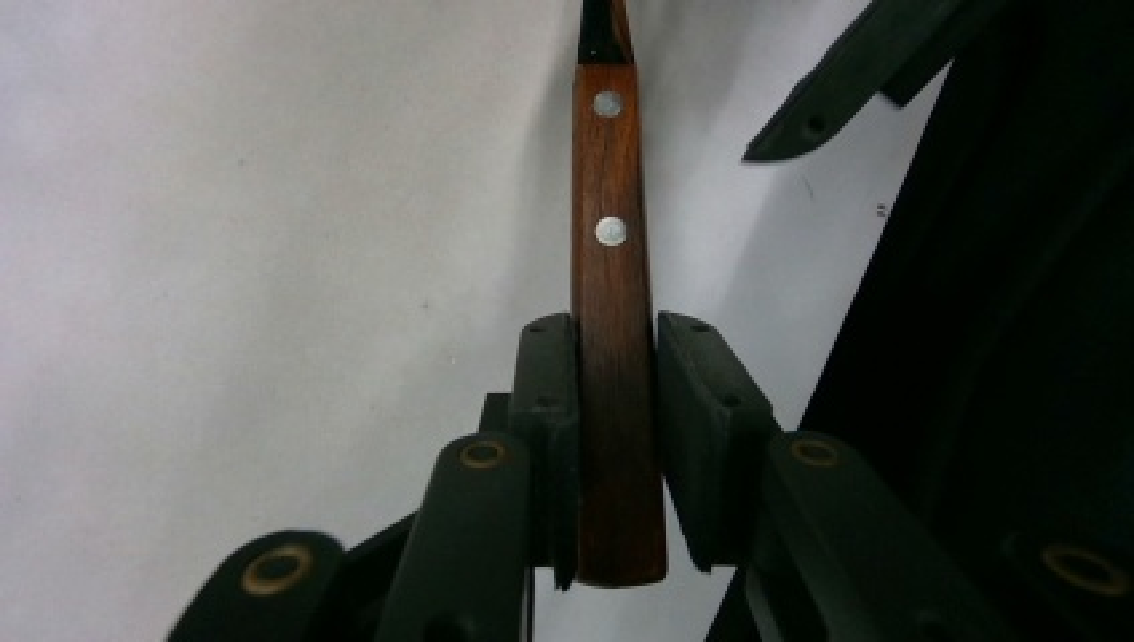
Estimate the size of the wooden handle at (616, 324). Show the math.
Physical size ≈ 8.3 cm
Edges: (611, 64), (622, 583)
Size in the image = √((622 − 611)² + (583 − 64)²) = 519 px
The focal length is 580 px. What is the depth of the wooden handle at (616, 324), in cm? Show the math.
Depth = focal length × physical size / size in the image = 580 × 8.3 / 519 = 9.3 cm
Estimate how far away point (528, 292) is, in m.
0.134
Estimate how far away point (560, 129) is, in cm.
13.6
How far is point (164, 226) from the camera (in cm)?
13.7
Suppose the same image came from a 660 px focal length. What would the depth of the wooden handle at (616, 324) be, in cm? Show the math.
Depth = focal length × physical size / size in the image = 660 × 8.3 / 519 = 10.6 cm
